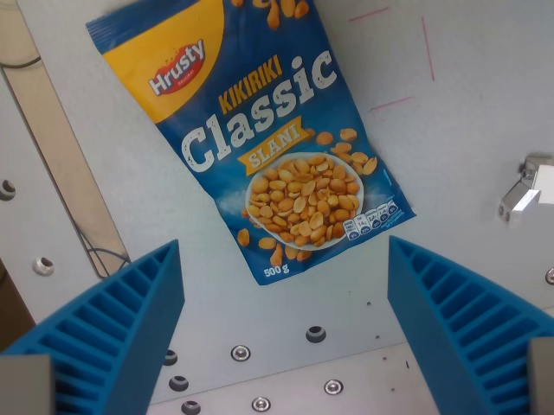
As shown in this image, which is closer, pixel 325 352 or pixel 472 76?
pixel 472 76

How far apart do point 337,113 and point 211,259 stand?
168 mm

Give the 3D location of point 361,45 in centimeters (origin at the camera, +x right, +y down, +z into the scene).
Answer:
(5.7, -11.8, 37.0)

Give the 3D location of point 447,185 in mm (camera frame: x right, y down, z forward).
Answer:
(133, -22, 417)

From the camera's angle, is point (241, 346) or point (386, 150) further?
point (241, 346)

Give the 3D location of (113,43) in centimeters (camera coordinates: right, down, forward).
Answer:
(-11.0, -11.2, 35.0)

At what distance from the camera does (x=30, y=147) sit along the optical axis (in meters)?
0.398

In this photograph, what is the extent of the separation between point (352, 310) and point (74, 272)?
24.1cm

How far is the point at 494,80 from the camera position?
38.4cm

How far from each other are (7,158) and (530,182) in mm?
398

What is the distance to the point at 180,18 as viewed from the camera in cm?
34.0

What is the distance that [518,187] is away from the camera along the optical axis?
1.361 ft

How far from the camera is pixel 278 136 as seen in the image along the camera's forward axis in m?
0.365

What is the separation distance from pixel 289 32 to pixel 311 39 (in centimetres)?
1.5

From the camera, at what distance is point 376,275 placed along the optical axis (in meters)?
0.450

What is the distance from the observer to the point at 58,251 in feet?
1.430

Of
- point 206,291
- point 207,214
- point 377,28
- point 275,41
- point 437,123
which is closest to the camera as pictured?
point 275,41

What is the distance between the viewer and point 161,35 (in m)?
0.345

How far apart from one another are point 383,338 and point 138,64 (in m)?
0.311

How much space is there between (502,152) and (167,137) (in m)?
0.254

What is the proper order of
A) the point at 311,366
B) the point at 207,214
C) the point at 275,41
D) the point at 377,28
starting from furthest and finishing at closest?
1. the point at 311,366
2. the point at 207,214
3. the point at 377,28
4. the point at 275,41

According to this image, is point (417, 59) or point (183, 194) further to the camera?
point (183, 194)

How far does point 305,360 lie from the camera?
0.485 meters
